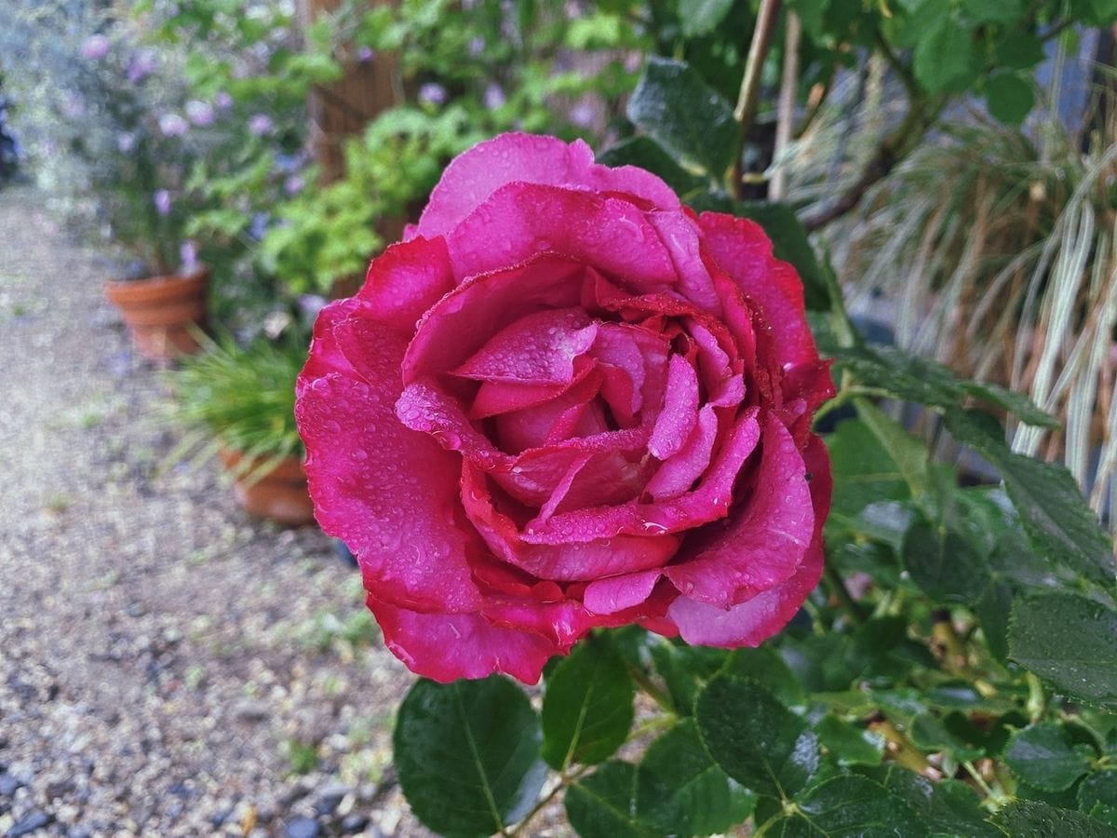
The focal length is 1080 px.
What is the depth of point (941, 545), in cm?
29.2
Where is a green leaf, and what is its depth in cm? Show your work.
Pixel: (931, 382)
Edges: (830, 353), (1057, 423)
Span in pixels = √((1057 - 830)² + (423 - 353)²) = 238 px
Physical span ≈ 5.8 cm
Distance = focal length × physical span / span in pixels = 1080 × 5.8 / 238 = 26.3 cm
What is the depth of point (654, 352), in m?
0.203
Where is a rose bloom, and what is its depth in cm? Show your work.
Pixel: (568, 420)
Edges: (313, 340), (827, 501)
Span in pixels = √((827 - 313)² + (501 - 340)²) = 539 px
Physical span ≈ 10.0 cm
Distance = focal length × physical span / span in pixels = 1080 × 10.0 / 539 = 20.0 cm
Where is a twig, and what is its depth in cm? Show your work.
Pixel: (787, 104)
Edges: (775, 200), (793, 12)
Span in pixels = √((793 - 775)² + (200 - 12)²) = 189 px
Physical span ≈ 7.2 cm
Distance = focal length × physical span / span in pixels = 1080 × 7.2 / 189 = 41.1 cm
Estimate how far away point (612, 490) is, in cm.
20.0
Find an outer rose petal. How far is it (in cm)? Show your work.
Pixel: (382, 473)
Edges: (317, 320), (440, 609)
Span in pixels = √((440 - 317)² + (609 - 320)²) = 314 px
Physical span ≈ 5.7 cm
Distance = focal length × physical span / span in pixels = 1080 × 5.7 / 314 = 19.6 cm
